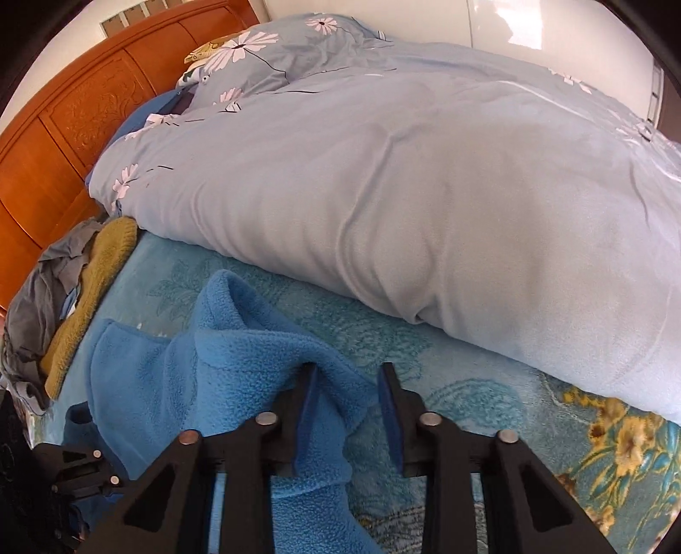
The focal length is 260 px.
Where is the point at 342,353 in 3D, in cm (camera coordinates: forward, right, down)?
(16.3, -0.2, 3.3)

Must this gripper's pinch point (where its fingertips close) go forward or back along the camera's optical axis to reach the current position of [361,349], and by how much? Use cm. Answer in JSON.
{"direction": "forward", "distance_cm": 3.2}

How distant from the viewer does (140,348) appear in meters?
0.15

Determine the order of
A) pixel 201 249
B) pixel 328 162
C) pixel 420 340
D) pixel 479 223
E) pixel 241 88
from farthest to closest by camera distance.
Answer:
pixel 241 88 > pixel 201 249 > pixel 328 162 > pixel 420 340 > pixel 479 223

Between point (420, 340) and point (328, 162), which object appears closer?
point (420, 340)

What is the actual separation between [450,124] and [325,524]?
0.28 metres

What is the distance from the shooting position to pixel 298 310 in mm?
188

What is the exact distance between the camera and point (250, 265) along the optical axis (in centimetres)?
22.5

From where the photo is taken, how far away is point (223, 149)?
256mm

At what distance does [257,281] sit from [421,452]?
0.19 meters

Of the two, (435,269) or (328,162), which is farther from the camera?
(328,162)

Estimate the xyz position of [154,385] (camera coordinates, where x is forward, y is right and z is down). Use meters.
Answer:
(0.132, -0.125, 0.055)

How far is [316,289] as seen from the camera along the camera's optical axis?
0.633 ft

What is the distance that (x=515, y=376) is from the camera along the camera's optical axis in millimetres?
127

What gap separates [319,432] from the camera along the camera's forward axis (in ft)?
0.34

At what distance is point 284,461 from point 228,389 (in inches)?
1.75

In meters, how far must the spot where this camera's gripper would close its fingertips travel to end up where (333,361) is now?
0.02

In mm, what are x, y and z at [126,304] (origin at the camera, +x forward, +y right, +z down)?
(262, -293, 4)

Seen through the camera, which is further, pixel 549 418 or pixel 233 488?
pixel 549 418

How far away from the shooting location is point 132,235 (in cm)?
31.7

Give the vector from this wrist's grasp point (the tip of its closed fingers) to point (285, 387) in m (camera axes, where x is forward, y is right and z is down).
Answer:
(-0.024, -0.026, 0.000)

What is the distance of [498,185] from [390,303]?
101 mm

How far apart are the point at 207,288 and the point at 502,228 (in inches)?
6.94

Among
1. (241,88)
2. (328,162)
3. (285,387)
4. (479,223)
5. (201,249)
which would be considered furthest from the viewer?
(241,88)

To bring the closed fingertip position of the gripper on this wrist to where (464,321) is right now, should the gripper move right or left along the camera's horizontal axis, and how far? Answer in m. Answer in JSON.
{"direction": "right", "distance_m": 0.061}

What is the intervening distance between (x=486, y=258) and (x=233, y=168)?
9.10 inches

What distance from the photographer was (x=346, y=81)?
0.968ft
